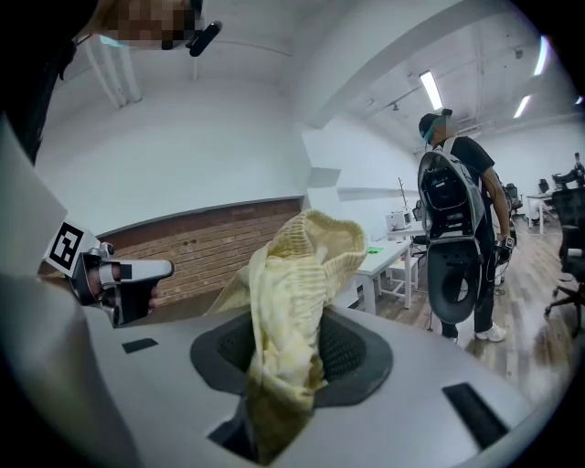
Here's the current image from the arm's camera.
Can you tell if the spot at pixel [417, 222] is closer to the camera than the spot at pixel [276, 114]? no
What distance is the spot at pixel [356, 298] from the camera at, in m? 1.47 m
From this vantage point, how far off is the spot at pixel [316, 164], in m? 1.16 m
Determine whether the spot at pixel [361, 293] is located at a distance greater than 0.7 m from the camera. yes
